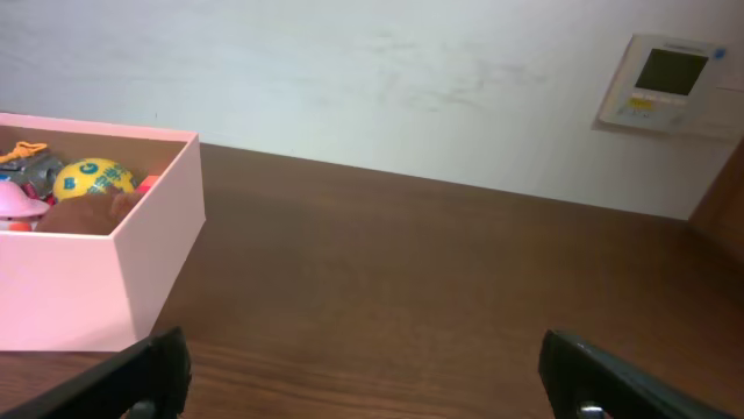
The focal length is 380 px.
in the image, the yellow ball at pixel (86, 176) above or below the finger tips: above
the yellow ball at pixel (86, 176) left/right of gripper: left
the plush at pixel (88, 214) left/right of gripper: left
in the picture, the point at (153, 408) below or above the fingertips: below
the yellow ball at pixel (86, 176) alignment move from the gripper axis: left 26 cm; down 4 cm
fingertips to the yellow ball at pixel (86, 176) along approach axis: 24 cm
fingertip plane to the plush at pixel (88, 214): 18 cm
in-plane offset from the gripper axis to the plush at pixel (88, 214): left 21 cm; down 5 cm
